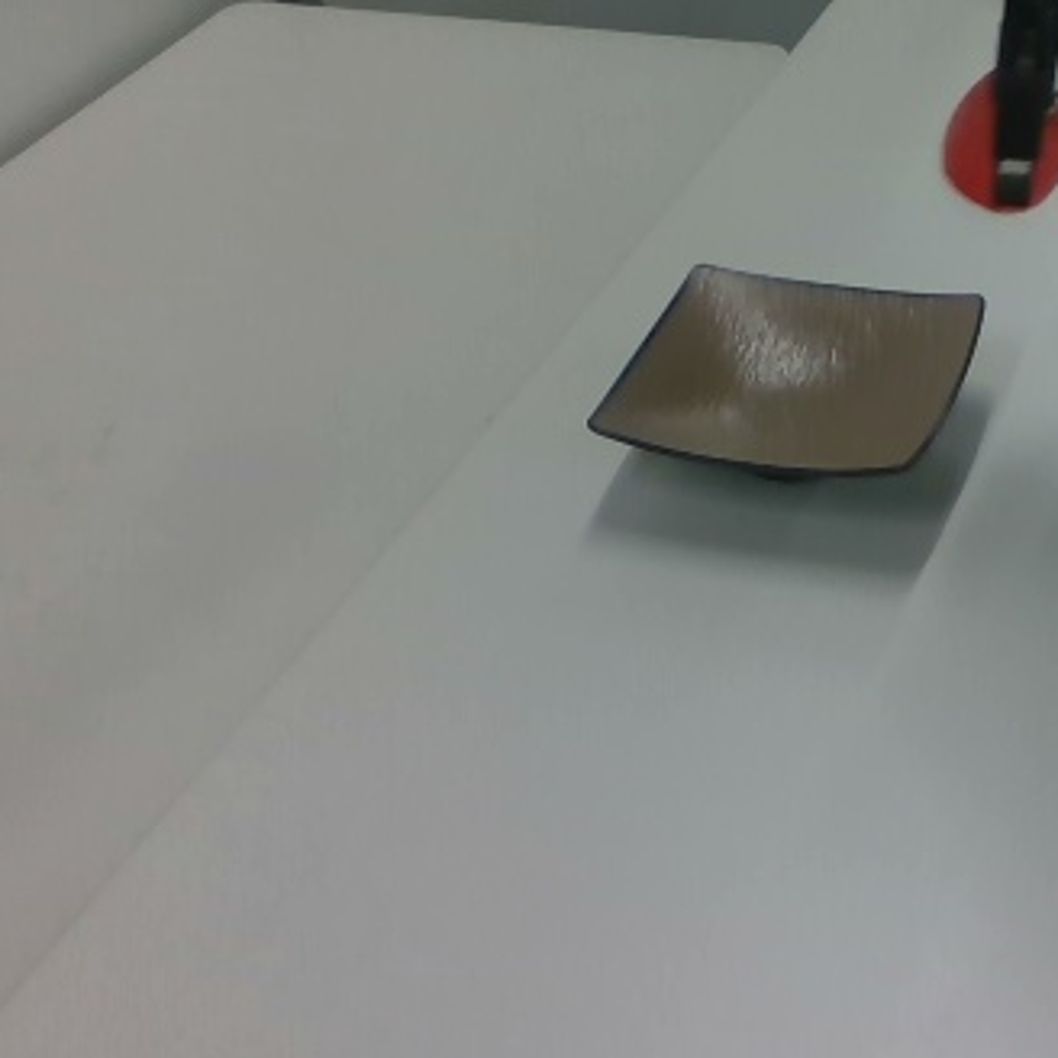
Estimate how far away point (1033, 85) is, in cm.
104.1
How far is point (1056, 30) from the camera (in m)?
1.074
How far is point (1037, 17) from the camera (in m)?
1.049
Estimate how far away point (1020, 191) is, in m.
1.107
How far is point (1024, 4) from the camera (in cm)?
104.6
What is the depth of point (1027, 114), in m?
1.054
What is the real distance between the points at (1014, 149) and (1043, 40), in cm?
6.0
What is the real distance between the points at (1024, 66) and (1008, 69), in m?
0.009
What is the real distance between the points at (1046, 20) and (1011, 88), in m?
0.042
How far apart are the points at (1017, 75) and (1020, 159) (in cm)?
6.5
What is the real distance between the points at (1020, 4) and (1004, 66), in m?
0.037
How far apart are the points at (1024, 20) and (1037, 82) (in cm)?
3.8
